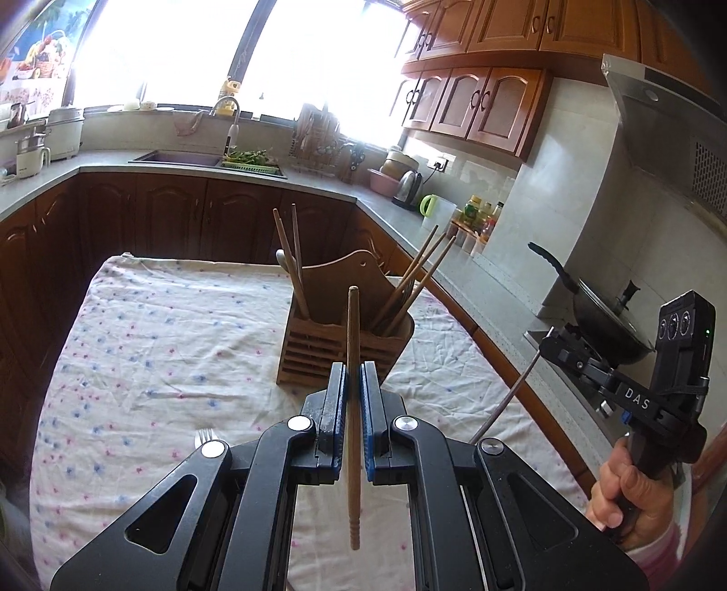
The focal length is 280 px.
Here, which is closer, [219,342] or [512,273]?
[219,342]

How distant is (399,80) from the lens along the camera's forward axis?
1.465m

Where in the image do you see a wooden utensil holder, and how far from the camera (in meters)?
(318,346), 0.324 meters

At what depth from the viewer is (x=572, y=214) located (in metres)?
0.647

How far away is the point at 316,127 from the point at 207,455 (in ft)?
5.429

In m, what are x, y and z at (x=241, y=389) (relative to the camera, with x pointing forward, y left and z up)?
(0.324, 0.138, -0.115)

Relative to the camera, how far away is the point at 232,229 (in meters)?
1.209

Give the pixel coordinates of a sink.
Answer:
(182, 158)

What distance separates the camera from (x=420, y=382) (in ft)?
1.461

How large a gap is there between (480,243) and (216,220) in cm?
115.1

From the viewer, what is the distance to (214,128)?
1.291 metres

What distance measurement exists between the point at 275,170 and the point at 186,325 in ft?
3.756

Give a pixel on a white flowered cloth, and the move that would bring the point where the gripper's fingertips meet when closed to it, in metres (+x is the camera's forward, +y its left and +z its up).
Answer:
[158,346], offset (0.192, 0.267, -0.032)

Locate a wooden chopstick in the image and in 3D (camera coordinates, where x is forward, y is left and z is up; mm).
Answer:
(353, 327), at (137, -2, -14)

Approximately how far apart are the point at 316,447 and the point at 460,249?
117.5 cm

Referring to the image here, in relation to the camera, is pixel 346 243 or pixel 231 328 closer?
pixel 231 328

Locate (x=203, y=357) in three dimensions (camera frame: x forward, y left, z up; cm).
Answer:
(34.1, 20.0, -8.0)

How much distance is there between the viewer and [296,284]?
281 mm

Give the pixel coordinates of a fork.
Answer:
(204,438)

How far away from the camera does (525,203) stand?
2.702 feet

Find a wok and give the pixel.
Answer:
[605,327]

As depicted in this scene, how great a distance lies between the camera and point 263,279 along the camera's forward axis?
1.783ft

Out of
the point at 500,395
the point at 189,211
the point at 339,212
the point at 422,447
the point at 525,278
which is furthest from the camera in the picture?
the point at 339,212
